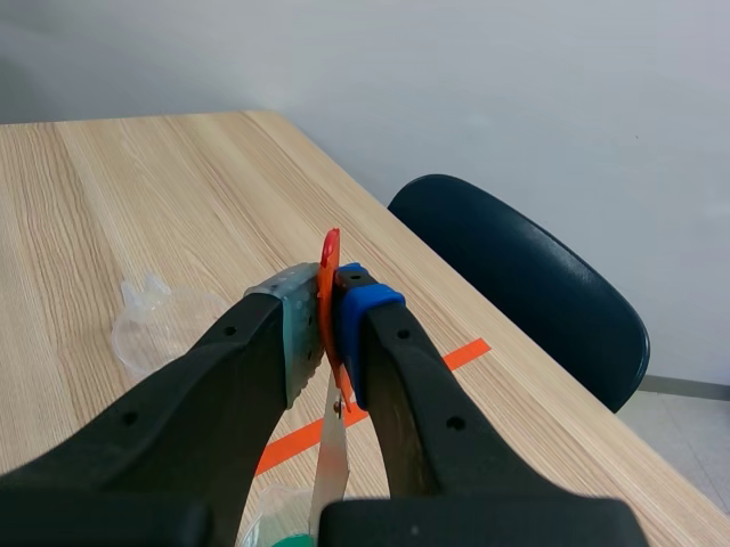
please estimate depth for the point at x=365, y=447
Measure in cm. 40.8 cm
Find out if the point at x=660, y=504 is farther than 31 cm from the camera yes
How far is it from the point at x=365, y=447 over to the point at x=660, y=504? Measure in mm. 296 mm
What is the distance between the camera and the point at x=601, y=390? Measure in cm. 52.7 cm
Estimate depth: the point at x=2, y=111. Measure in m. 0.904 m
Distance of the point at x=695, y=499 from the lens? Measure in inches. 17.4 in
